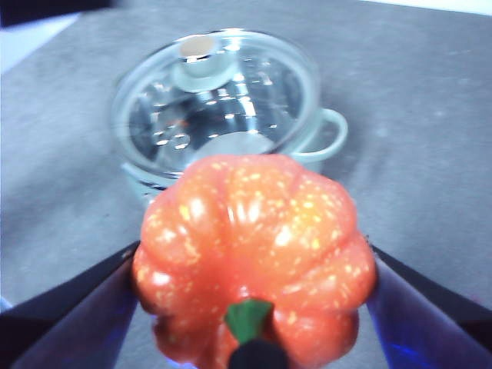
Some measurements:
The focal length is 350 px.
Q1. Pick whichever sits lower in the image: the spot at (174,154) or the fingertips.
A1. the fingertips

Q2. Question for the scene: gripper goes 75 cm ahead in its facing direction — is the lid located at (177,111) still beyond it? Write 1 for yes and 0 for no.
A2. 0

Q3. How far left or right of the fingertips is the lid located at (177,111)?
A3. 105 mm left

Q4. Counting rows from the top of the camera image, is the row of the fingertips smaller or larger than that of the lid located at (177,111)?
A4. larger

